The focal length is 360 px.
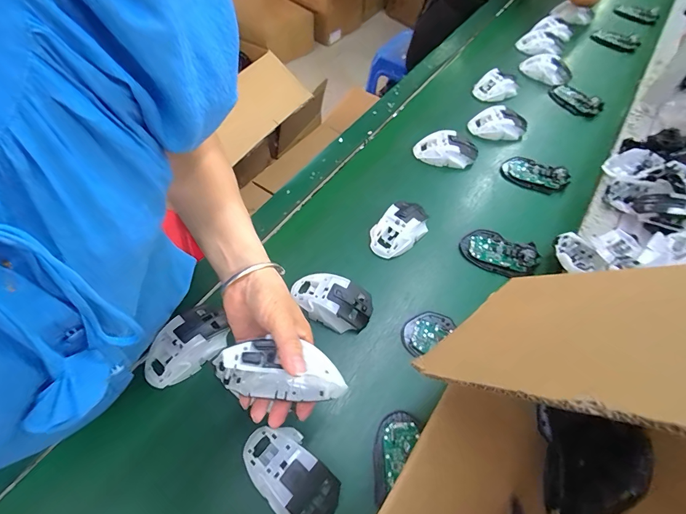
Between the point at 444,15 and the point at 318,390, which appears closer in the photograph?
the point at 318,390

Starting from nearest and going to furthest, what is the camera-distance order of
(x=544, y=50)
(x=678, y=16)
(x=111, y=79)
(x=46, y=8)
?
(x=46, y=8) < (x=111, y=79) < (x=544, y=50) < (x=678, y=16)

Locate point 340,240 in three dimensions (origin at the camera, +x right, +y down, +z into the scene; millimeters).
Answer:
(-5, -33, 693)

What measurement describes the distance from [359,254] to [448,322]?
0.237 meters

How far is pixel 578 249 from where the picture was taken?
542mm

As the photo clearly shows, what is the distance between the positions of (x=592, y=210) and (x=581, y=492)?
46.0cm

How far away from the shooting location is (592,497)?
0.357 meters

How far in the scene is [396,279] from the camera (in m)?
0.655

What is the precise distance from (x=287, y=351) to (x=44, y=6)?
0.240 meters

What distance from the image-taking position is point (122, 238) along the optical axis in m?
0.222

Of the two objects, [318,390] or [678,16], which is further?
[678,16]

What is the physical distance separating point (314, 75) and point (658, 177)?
192.3 cm

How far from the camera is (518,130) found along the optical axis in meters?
0.702

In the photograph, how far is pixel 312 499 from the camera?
36.9cm

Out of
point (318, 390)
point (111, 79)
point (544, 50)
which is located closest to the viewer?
point (111, 79)

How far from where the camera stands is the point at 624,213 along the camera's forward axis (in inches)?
24.10

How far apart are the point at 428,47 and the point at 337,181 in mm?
896

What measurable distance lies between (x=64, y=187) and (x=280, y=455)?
1.069 feet

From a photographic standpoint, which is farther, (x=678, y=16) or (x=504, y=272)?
(x=678, y=16)

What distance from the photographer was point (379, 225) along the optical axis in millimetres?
562

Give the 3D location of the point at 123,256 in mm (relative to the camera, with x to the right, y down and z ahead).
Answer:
(-141, 0, 230)

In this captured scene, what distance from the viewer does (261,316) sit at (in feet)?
1.024

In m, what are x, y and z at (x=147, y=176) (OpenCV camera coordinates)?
(-0.125, -0.052, 0.229)
